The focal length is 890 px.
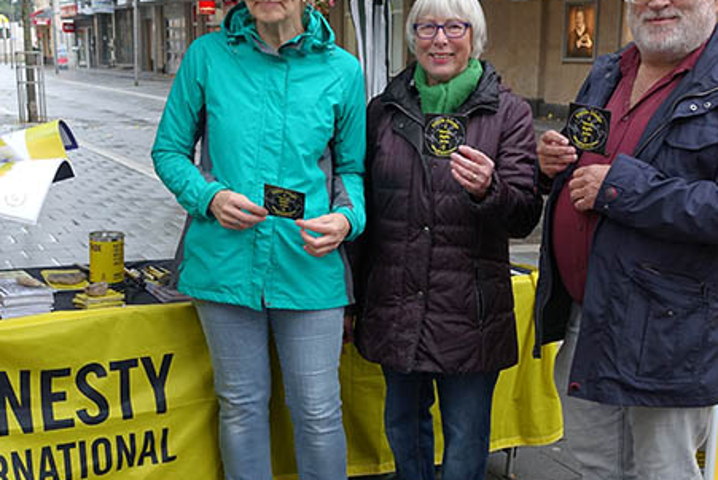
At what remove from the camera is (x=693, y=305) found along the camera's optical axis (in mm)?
2290

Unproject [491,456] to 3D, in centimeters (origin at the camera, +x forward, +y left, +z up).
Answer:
(389, -57, -95)

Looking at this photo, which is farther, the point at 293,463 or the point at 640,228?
the point at 293,463

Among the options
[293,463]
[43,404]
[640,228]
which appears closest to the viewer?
[640,228]

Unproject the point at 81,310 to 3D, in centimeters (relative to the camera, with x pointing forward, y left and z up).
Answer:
(293, 93, -24)

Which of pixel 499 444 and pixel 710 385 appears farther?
pixel 499 444

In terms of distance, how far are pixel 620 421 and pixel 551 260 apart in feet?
1.67

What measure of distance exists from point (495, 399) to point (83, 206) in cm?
667

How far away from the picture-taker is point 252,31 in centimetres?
262

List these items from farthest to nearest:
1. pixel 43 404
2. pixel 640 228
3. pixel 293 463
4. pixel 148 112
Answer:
pixel 148 112 > pixel 293 463 > pixel 43 404 > pixel 640 228

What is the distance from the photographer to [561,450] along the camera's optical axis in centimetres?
402

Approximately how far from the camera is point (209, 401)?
3051 millimetres

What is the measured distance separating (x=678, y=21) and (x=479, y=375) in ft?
3.82

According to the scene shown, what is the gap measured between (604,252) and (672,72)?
497mm

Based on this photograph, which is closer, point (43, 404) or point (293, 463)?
point (43, 404)

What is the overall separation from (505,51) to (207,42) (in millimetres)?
18919

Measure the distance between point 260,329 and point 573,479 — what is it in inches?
68.3

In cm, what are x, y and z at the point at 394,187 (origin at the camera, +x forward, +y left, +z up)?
(273, -10, 16)

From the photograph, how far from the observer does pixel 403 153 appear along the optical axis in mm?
2726

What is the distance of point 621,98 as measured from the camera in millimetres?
2505

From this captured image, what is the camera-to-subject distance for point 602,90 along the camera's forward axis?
2.57 metres

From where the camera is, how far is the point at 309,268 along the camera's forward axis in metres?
2.62

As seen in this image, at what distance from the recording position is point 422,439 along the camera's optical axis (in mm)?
3063
